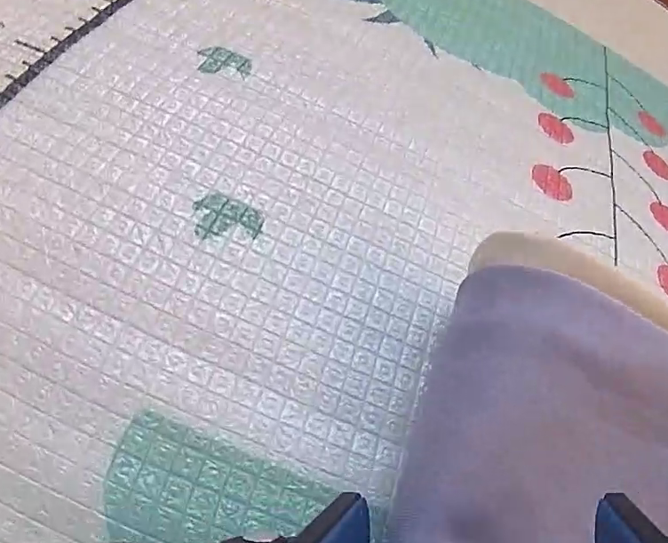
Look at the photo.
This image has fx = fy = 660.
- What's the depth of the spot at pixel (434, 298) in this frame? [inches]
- The range from the camera to the spot at pixel (434, 298) is 9.2 inches.
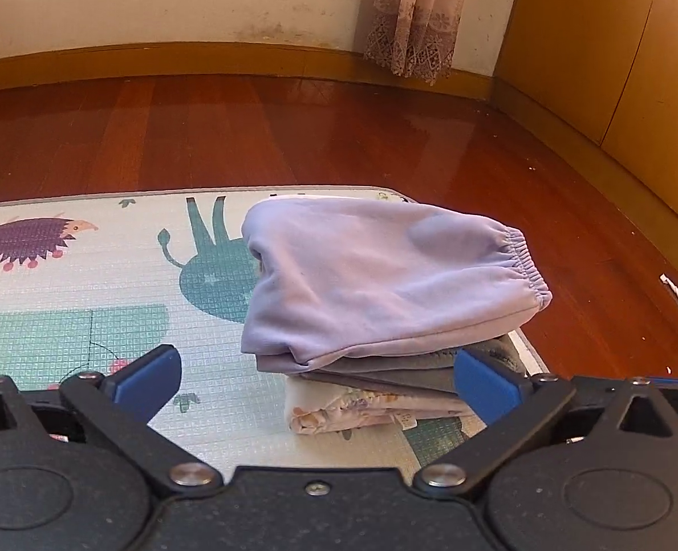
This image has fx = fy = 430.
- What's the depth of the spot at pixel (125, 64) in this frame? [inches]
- The range from the camera to the spot at pixel (125, 64) is 38.8 inches.
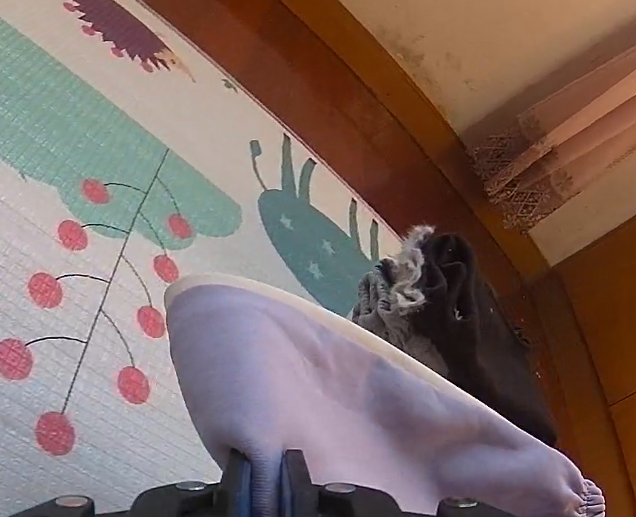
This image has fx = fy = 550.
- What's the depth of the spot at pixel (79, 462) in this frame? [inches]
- The range from the camera to the spot at pixel (79, 462) is 10.0 inches.
